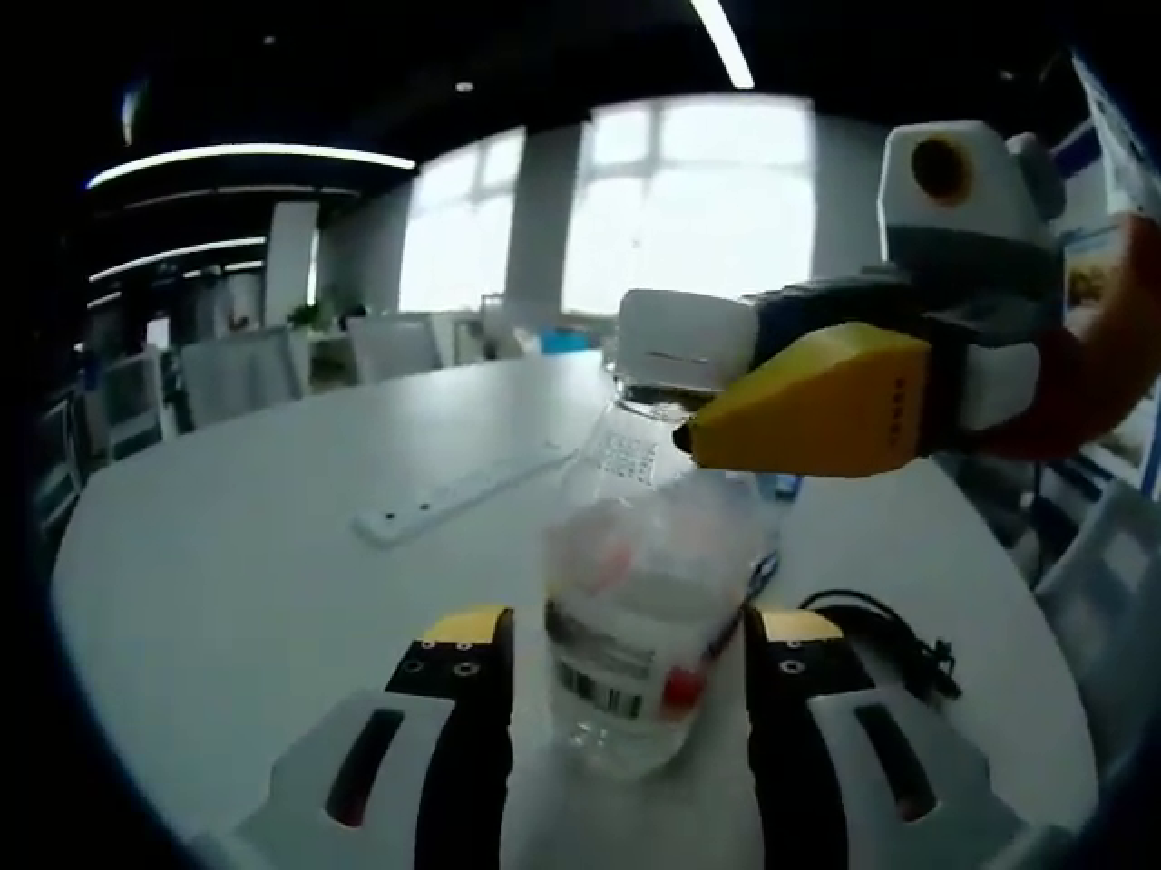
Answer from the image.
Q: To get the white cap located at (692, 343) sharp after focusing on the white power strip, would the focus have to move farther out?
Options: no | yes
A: no
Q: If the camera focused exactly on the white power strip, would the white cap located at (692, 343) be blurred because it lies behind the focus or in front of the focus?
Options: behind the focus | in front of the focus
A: in front of the focus
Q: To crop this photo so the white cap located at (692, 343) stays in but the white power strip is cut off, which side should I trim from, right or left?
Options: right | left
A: left
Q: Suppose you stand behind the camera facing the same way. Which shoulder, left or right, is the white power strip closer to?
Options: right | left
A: left
